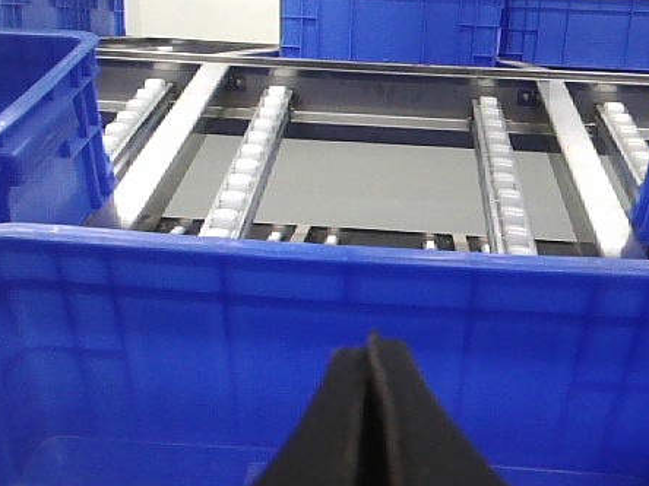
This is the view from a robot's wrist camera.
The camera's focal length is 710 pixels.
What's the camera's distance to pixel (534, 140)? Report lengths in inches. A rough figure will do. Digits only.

38

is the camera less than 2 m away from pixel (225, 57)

Yes

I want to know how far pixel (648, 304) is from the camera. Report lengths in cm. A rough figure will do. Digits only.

38

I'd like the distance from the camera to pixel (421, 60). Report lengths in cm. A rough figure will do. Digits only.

132

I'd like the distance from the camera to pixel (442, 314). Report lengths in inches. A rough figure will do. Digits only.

16

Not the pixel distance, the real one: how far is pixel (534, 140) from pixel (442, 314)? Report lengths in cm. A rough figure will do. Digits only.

64

